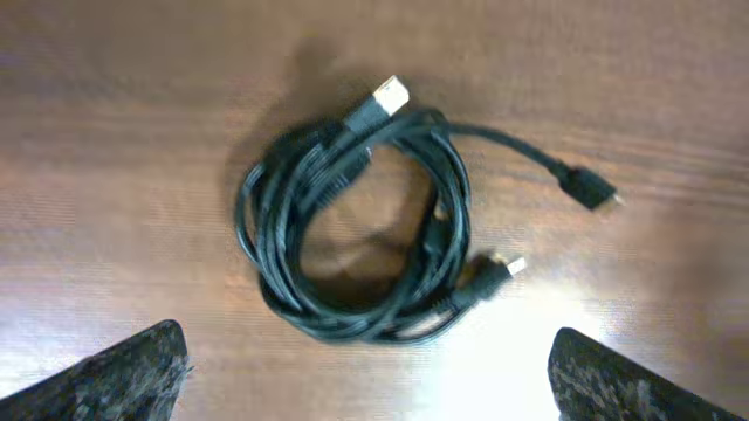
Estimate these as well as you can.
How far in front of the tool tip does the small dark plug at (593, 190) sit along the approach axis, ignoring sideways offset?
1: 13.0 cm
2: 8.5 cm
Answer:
1
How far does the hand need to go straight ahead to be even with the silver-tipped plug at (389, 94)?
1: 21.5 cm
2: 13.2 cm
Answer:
2
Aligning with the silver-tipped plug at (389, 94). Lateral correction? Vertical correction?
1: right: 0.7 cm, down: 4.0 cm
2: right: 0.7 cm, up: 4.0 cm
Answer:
2
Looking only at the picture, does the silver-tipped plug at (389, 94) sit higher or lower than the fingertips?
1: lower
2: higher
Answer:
2
